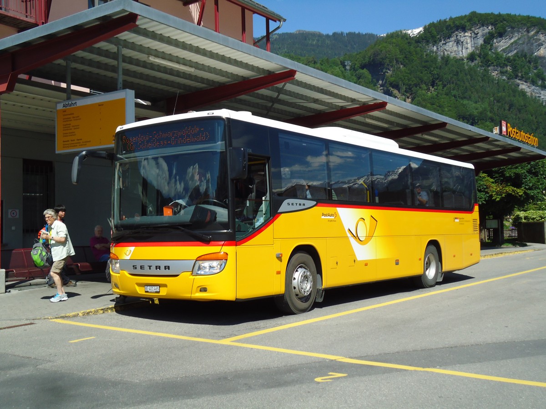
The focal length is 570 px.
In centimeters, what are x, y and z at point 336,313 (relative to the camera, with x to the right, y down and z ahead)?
(111, 192, 1004)

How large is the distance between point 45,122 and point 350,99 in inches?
398

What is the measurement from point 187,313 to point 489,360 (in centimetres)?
543

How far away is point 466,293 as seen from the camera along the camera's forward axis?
12602mm

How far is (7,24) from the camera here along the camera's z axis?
16.6 metres

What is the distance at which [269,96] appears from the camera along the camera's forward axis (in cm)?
1786

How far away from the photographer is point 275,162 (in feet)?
31.2

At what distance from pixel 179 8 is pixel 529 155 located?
2013 cm

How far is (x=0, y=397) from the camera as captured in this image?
518 centimetres

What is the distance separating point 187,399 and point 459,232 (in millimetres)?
12303

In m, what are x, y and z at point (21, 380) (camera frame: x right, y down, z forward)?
(-2.55, 1.78, 5.78)

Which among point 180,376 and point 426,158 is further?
point 426,158

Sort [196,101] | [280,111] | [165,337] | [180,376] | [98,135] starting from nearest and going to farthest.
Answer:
1. [180,376]
2. [165,337]
3. [98,135]
4. [196,101]
5. [280,111]

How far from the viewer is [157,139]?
30.0 ft

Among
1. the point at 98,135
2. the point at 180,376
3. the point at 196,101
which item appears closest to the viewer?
the point at 180,376

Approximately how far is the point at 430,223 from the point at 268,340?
796cm

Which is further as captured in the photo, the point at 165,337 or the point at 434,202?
the point at 434,202

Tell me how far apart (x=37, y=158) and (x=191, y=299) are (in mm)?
13684

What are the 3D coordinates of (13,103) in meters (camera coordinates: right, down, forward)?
(-7.49, -2.93, 16.53)

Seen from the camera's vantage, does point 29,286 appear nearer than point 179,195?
No

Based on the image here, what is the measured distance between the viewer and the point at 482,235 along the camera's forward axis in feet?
128

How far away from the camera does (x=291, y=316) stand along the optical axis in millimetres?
9773

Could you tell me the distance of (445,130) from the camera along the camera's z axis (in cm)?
2402
